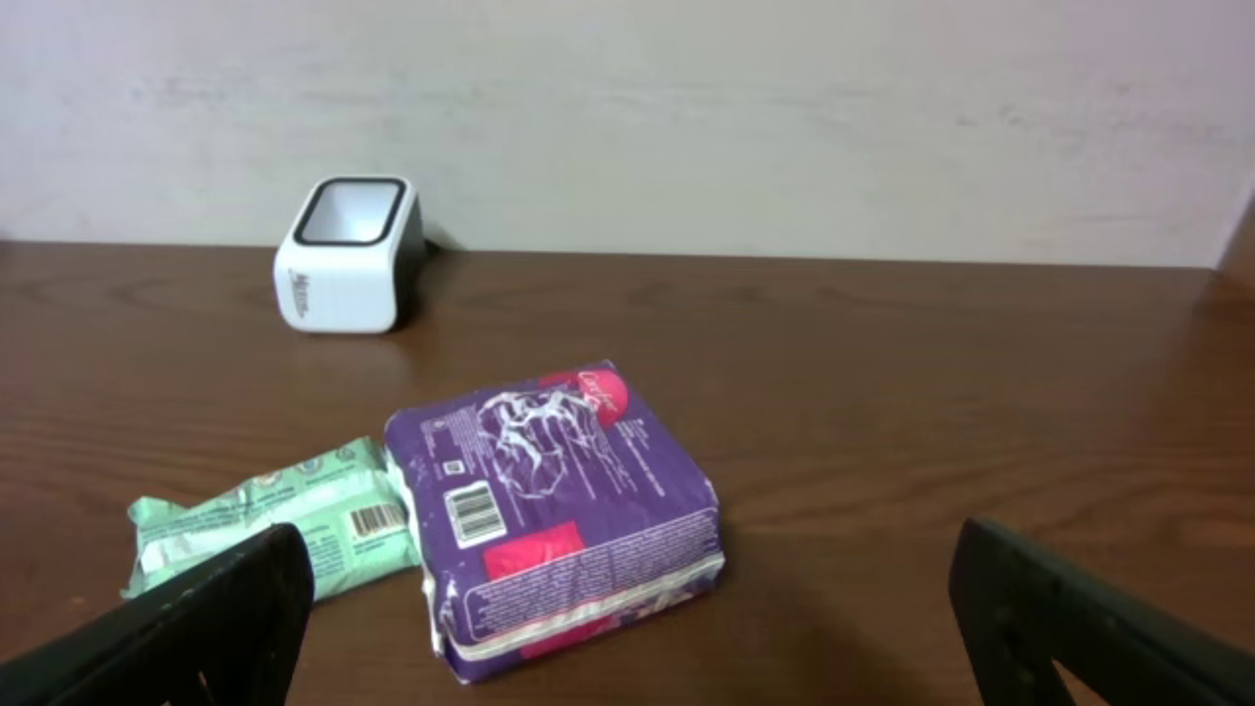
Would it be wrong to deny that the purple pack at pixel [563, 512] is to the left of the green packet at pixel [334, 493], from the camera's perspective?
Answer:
no
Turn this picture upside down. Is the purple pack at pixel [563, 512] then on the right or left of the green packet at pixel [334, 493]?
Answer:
left
